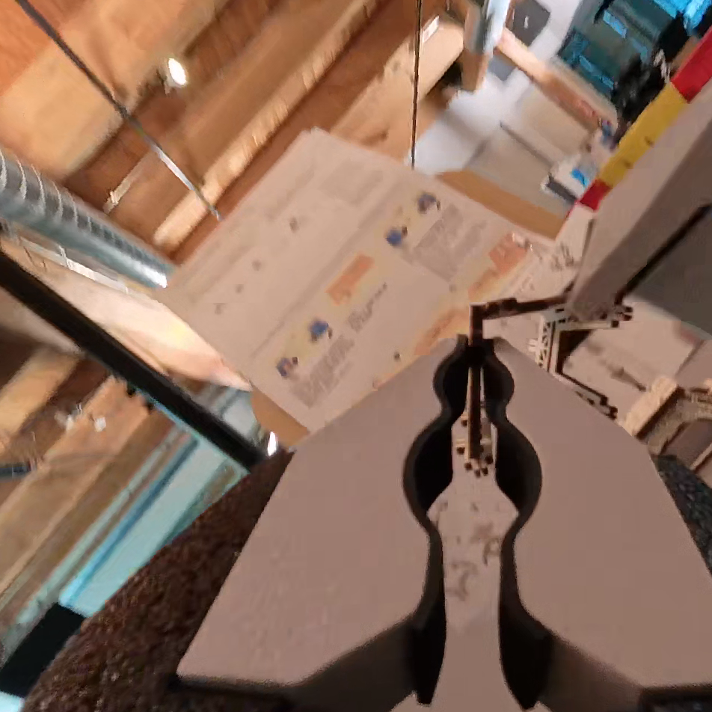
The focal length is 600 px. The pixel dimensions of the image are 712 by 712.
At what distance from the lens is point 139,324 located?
4.875 meters

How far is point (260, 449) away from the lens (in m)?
0.984

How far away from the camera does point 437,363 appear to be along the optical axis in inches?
4.78

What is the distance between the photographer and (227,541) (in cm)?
8.4

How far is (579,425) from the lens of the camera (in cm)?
9.7

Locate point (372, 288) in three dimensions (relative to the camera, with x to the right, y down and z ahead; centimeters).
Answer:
(2.6, -6.3, 63.5)

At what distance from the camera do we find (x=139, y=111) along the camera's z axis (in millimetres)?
4345

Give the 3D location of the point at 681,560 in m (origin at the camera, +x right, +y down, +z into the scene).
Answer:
(0.043, 0.027, 0.069)

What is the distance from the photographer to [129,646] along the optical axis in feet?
0.234

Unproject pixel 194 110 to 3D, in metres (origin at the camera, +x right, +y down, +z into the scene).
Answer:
(-1.050, -1.686, 4.764)

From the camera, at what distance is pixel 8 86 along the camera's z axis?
3.519m

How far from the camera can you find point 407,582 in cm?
7.3
